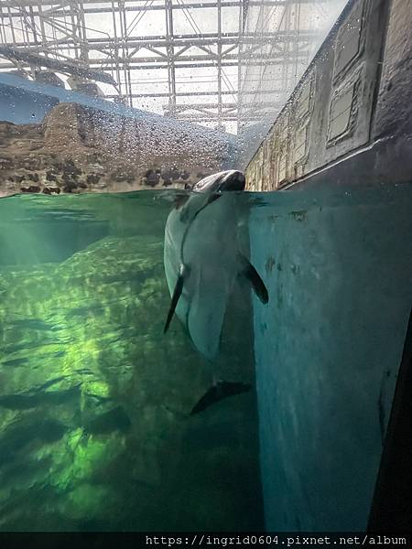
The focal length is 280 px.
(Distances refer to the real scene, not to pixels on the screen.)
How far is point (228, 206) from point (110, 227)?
7.74 metres

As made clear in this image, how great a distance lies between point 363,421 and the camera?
1.35m

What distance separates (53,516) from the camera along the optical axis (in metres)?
3.60

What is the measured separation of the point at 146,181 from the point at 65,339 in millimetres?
4336

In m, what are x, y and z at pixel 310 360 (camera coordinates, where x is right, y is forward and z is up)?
(0.84, 2.25, -0.69)

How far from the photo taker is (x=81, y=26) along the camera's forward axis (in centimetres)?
303

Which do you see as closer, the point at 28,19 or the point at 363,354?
the point at 363,354

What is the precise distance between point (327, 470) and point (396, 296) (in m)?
1.26

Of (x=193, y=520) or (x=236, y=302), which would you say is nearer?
(x=193, y=520)

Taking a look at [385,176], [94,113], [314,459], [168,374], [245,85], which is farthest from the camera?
[168,374]

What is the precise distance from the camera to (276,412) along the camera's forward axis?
333 centimetres

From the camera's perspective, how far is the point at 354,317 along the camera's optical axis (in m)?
1.57

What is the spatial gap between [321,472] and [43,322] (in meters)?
6.89

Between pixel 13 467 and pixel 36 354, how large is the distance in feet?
7.75

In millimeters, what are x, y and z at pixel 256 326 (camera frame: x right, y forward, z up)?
(1044, 5738, -1063)

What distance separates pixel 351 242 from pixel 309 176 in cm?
78

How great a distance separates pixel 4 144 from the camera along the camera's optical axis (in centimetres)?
363

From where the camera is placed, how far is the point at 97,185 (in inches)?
180

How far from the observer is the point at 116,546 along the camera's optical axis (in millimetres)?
3348

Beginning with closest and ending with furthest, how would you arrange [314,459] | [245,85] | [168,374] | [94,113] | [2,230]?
[314,459]
[94,113]
[245,85]
[168,374]
[2,230]

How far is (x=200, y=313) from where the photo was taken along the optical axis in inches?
141

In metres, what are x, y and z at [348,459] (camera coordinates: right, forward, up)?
(0.75, 1.46, -0.97)

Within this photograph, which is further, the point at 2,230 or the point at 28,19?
the point at 2,230
